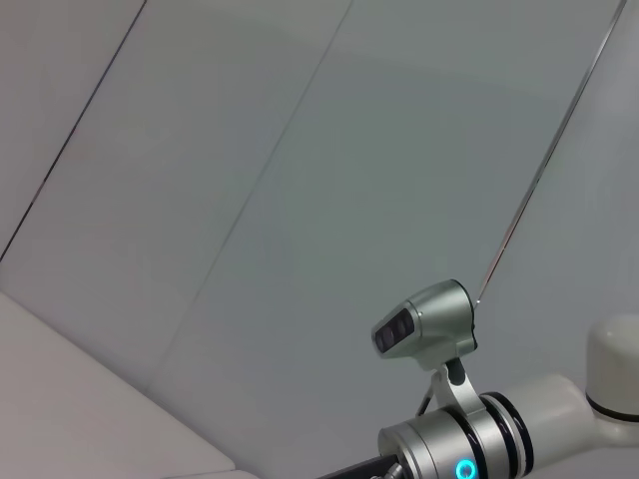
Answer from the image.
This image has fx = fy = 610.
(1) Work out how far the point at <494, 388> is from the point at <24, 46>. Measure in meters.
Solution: 0.876
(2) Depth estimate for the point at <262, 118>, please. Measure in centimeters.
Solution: 100.1
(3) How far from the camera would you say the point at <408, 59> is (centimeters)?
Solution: 92.9
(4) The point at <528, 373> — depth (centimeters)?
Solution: 75.4
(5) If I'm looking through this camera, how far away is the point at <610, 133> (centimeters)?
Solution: 79.0
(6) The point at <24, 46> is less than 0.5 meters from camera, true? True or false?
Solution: false
